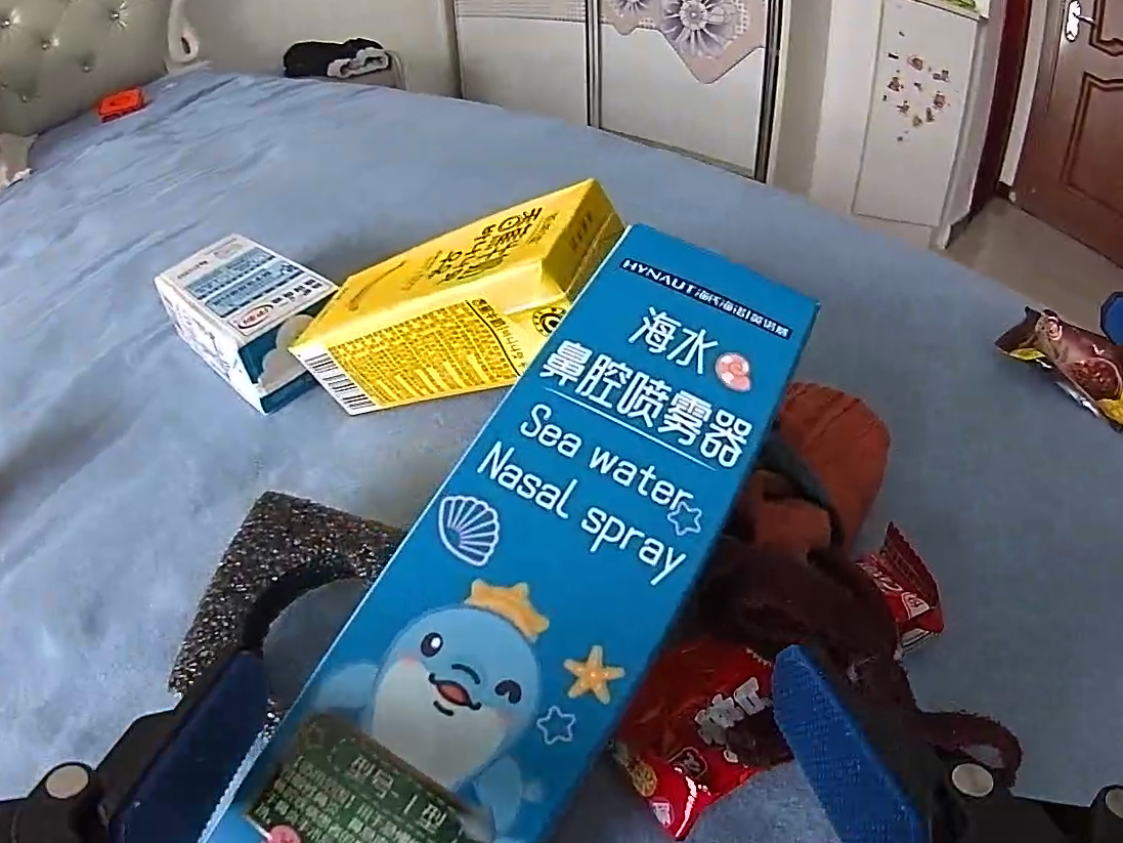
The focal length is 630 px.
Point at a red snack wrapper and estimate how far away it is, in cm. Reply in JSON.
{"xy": [895, 566], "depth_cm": 16.0}
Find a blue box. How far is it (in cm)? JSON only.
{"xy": [440, 738], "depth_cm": 9.1}
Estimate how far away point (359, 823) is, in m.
0.085
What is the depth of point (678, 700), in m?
0.131
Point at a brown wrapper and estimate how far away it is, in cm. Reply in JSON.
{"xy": [1048, 349], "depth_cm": 23.9}
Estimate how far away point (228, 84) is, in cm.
95.5
